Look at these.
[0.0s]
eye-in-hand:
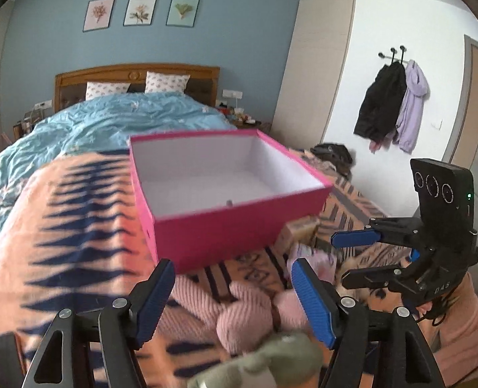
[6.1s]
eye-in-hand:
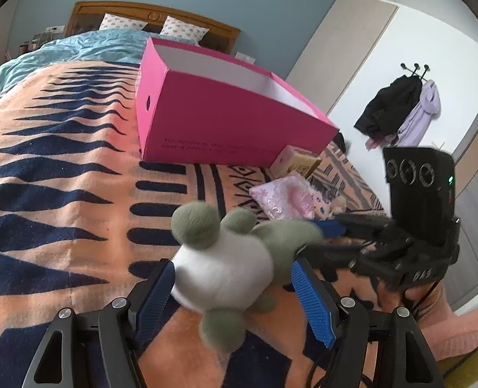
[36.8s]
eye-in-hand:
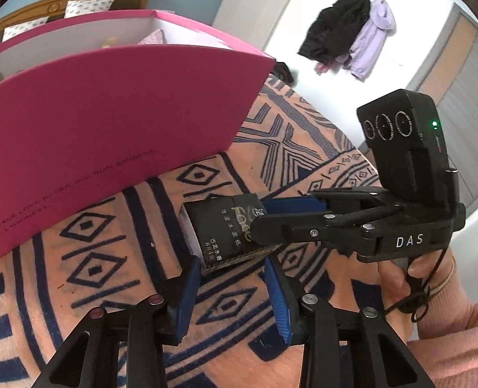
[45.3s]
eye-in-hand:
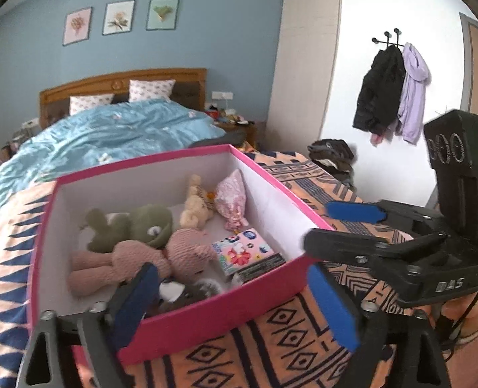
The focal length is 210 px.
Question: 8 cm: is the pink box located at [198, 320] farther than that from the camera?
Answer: yes

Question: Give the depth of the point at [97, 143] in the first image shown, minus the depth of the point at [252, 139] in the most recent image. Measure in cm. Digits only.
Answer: -144.4

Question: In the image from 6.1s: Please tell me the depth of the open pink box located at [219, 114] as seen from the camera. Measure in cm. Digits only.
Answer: 20.2

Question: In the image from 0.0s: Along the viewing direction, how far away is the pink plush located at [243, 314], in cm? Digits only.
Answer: 17.3

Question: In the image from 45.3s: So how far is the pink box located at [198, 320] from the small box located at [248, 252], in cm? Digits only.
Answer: 13.3

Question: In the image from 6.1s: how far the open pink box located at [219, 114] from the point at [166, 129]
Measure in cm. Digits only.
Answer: 5.6

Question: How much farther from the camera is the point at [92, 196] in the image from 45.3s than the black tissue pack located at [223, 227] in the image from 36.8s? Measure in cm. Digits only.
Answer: 12.7

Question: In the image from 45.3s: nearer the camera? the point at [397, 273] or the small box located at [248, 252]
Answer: point at [397, 273]

